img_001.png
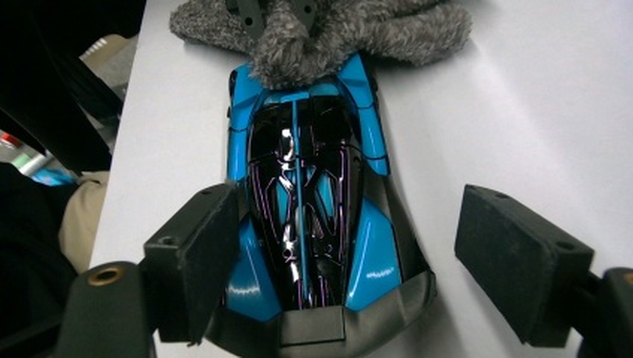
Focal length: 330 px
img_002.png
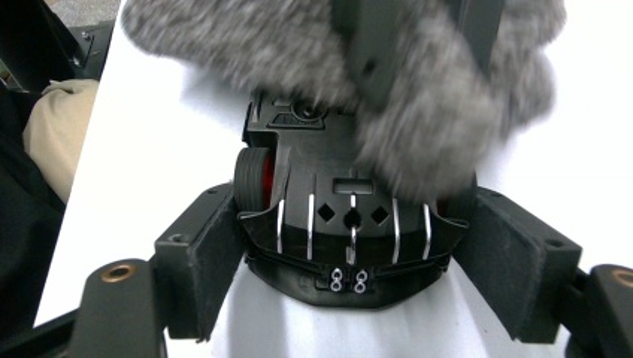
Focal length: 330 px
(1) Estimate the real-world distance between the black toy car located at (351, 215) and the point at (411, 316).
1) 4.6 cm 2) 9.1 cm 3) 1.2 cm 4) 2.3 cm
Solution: 1) 4.6 cm
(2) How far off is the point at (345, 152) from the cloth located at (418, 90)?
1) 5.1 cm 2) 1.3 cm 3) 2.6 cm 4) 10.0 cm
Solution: 3) 2.6 cm
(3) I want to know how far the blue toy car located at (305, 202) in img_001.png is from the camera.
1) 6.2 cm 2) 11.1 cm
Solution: 2) 11.1 cm
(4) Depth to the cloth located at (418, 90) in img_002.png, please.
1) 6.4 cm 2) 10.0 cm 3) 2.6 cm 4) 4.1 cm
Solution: 1) 6.4 cm
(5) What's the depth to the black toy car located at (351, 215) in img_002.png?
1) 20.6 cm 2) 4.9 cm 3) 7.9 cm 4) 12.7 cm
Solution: 3) 7.9 cm
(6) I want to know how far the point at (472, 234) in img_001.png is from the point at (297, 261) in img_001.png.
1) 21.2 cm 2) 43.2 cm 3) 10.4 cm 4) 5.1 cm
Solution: 4) 5.1 cm
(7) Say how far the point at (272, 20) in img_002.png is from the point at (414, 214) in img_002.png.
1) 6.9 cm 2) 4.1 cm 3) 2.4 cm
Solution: 1) 6.9 cm
